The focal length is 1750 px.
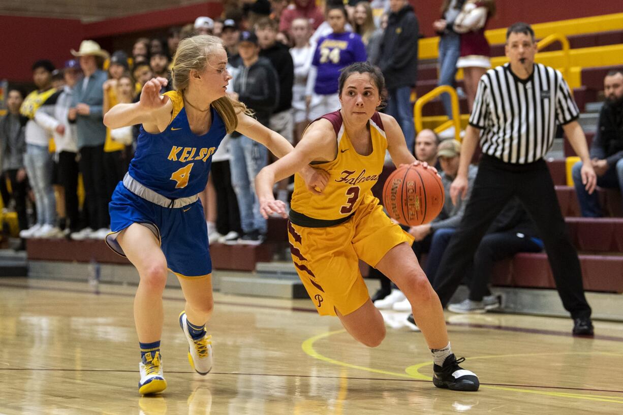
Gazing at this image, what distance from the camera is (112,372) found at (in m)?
9.00

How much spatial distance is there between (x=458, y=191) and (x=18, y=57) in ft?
79.8

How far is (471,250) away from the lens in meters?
12.3

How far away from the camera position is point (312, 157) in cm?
799

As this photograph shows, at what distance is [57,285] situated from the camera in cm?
2200

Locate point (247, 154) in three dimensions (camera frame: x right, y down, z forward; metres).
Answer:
(-0.67, -0.55, 18.08)

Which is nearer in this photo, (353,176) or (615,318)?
(353,176)

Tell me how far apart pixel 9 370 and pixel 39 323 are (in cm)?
448

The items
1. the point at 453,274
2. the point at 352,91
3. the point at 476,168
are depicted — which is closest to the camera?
the point at 352,91

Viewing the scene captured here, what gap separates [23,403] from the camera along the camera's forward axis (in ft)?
23.8

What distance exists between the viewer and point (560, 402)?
24.6ft

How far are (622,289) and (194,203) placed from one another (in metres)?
6.00

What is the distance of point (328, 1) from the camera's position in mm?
20151

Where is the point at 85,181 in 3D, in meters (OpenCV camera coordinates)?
(-2.87, -0.33, 22.14)

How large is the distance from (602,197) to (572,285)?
3.47 meters

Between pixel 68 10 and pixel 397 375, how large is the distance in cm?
2894

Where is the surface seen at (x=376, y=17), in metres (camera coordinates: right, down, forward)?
(0.84, -2.45, 22.47)

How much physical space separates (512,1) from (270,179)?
18.1 metres

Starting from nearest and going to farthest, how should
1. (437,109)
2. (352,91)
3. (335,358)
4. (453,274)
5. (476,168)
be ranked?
1. (352,91)
2. (335,358)
3. (453,274)
4. (476,168)
5. (437,109)

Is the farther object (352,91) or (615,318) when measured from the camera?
(615,318)

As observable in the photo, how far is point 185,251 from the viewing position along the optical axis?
27.6 ft

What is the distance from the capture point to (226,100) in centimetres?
850

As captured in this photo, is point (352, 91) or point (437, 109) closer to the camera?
point (352, 91)
